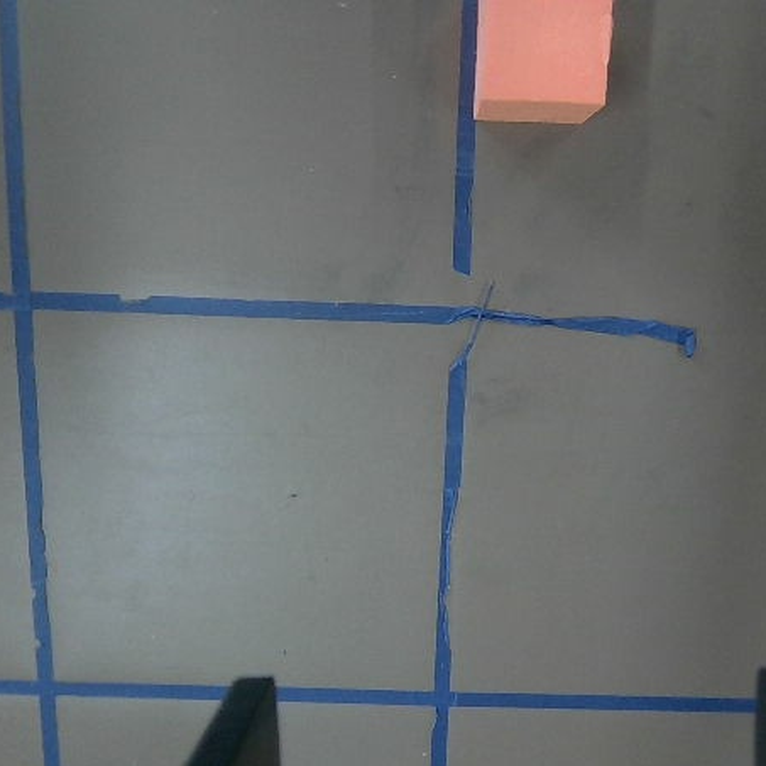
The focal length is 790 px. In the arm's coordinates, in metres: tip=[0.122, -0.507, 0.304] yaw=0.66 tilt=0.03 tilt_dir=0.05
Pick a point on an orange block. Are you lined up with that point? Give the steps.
Orange block: pixel (541, 49)
Going straight down, the gripper lands at: (463, 443)
Offset right in the image ≈ 0.037 m
Offset up in the image ≈ 0.195 m
Image right, in the arm's axes = (cos(yaw), sin(yaw)) = (cos(0.66), sin(0.66)) = (0.790, 0.613)
Image up, in the arm's axes = (-sin(yaw), cos(yaw)) = (-0.613, 0.790)
Move = offset right · image right + offset up · image up = 0.037 · (0.790, 0.613) + 0.195 · (-0.613, 0.790) = (-0.090, 0.177) m
Goal = tip + move = (0.122, -0.507) + (-0.090, 0.177) = (0.032, -0.330) m
Length of the move = √((-0.090)² + 0.177²) = 0.199 m
Lined up (within 0.02 m)? 0.199 ≥ 0.02, so no
